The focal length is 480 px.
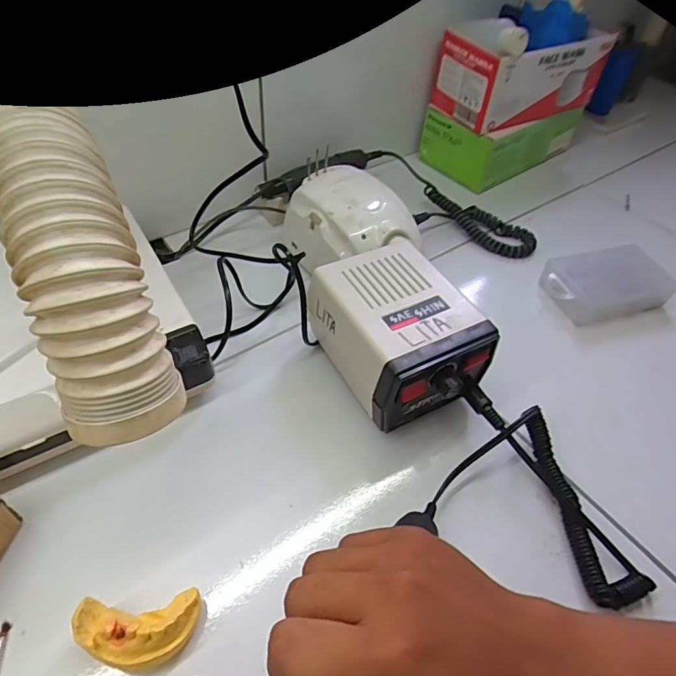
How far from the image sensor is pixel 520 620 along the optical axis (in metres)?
0.22

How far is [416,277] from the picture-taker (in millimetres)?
389

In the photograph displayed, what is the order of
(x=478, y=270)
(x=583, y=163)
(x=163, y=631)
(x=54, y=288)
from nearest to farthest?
(x=54, y=288) < (x=163, y=631) < (x=478, y=270) < (x=583, y=163)

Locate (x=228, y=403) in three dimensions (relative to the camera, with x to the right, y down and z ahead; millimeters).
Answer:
(-92, 55, 400)

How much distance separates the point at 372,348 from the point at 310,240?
186 mm

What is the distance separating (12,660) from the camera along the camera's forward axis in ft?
0.91

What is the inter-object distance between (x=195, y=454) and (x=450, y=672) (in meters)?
0.24

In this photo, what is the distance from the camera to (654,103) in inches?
33.71

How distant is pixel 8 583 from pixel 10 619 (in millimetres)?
22

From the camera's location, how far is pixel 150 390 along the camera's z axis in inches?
9.81

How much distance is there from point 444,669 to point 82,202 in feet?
0.85

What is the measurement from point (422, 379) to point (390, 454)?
0.07m

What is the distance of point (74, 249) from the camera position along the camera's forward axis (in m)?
0.22

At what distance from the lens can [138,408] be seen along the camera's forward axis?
0.24m

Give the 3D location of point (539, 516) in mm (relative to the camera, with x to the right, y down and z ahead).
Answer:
(147, 130, 349)

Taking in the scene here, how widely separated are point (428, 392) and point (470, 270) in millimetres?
247

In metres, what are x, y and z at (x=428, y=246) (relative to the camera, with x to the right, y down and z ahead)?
(0.109, -0.111, 0.577)

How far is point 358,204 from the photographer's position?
0.47 metres

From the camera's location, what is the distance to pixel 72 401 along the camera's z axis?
0.24 m

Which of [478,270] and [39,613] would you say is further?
[478,270]

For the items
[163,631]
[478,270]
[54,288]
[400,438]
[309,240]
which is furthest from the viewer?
[478,270]

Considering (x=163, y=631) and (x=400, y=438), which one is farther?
(x=400, y=438)

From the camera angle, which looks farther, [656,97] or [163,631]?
[656,97]
